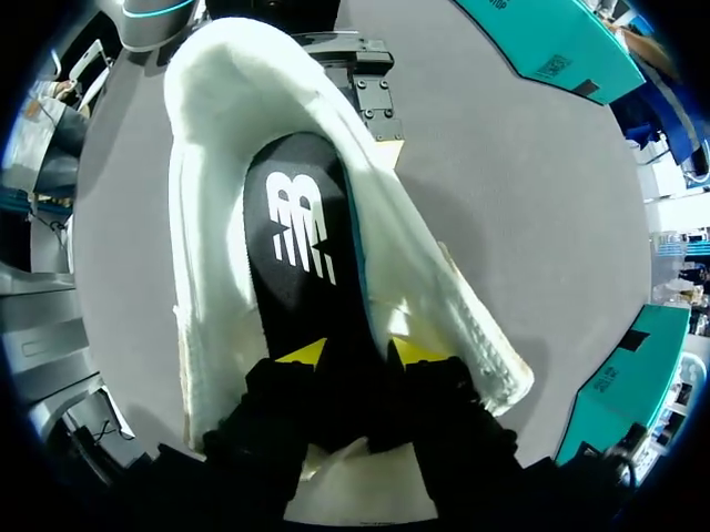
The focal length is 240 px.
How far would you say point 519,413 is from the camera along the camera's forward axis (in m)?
0.157

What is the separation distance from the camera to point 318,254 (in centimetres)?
11.1

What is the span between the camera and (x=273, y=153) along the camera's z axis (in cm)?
10.9

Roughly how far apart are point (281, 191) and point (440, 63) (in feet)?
0.647

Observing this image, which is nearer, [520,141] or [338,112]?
[338,112]

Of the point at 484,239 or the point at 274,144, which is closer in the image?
the point at 274,144

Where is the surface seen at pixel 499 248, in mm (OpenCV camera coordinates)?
(109, -6, 157)

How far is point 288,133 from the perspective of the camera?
0.353 ft

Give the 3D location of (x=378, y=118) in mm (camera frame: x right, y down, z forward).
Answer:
(12, -79, 117)

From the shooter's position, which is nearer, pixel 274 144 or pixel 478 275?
pixel 274 144

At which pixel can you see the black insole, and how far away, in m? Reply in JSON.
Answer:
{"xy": [296, 238], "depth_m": 0.111}

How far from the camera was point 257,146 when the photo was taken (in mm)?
105

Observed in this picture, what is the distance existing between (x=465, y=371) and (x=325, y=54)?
6.73 inches

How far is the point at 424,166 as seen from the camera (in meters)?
0.154

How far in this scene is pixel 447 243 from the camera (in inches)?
6.09

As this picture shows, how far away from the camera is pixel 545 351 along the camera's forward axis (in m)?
0.158

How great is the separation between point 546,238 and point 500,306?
0.078 meters

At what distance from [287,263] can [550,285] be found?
0.709 ft
